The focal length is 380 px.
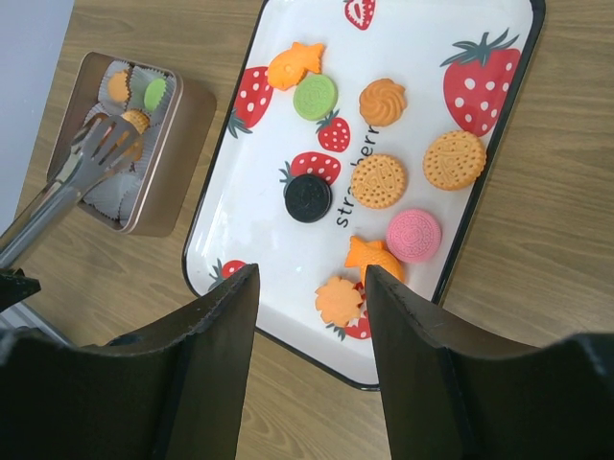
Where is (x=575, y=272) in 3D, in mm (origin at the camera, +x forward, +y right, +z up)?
(262, 187, -29)

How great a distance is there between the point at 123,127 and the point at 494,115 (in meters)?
0.34

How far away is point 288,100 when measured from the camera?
1.242 feet

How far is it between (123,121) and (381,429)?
1.240 feet

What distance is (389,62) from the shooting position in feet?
1.09

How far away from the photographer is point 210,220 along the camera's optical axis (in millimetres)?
409

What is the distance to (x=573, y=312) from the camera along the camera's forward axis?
26.1 centimetres

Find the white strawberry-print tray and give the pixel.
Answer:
(260, 260)

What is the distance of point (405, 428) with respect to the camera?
0.09 metres

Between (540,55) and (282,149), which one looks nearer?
(540,55)

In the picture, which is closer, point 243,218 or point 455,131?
point 455,131

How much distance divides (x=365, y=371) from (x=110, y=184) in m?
0.38

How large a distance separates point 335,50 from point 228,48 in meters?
0.14

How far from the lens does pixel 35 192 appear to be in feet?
1.93

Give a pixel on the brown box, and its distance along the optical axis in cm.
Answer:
(187, 126), 40.2 cm

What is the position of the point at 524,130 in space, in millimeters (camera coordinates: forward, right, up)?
(283, 162, 77)

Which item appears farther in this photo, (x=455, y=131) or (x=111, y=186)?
(x=111, y=186)

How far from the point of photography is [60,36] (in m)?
0.62

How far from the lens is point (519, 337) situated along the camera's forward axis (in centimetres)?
27.5

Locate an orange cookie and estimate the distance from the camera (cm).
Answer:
(120, 86), 46.7 cm
